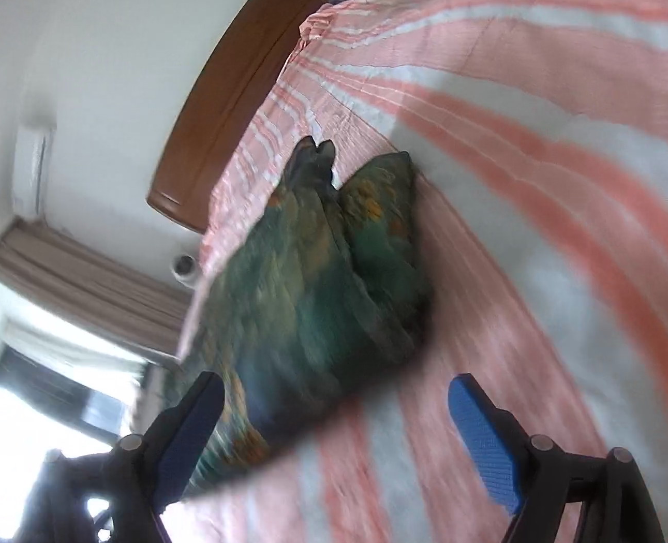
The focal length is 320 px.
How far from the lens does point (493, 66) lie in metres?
0.198

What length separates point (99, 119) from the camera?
1653 mm

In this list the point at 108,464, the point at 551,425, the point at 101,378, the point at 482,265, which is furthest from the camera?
the point at 101,378

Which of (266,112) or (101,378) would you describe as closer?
(266,112)

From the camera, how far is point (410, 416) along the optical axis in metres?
0.148

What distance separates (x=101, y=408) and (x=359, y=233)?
131.40 inches

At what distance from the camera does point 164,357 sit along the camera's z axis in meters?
2.232

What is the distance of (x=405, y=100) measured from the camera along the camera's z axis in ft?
1.097

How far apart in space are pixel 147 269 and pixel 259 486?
9.205 ft

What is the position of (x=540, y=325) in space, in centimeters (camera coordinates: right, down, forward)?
(8.2, 2.0, 10.6)

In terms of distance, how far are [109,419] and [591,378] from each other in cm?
340.4

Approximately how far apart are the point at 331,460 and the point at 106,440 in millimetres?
3186

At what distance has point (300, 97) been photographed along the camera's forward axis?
129.4 centimetres

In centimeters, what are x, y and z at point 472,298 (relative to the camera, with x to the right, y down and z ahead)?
(6.7, 1.3, 14.4)

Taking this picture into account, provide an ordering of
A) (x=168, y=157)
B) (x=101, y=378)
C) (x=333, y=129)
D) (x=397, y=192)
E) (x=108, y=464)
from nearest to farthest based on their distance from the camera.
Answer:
(x=108, y=464) < (x=397, y=192) < (x=333, y=129) < (x=168, y=157) < (x=101, y=378)

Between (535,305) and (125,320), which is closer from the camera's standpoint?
(535,305)

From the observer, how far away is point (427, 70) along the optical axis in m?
0.312

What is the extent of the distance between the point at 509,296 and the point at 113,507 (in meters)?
0.155

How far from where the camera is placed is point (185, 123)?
1734mm

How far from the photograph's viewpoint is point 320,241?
0.571 feet

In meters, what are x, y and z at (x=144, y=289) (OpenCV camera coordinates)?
(-1.685, 0.136, 2.457)

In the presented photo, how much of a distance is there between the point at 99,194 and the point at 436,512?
2.845m

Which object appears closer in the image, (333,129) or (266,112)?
(333,129)
